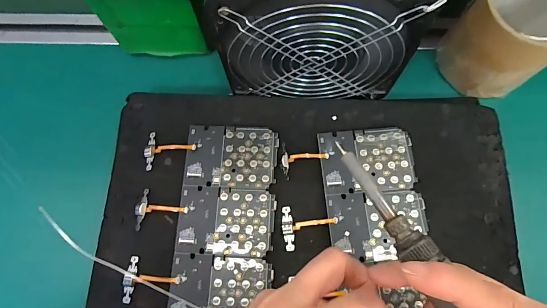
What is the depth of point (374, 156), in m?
0.290
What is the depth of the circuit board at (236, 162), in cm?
29.6
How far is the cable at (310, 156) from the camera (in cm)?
29.2
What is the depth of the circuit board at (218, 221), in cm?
28.1
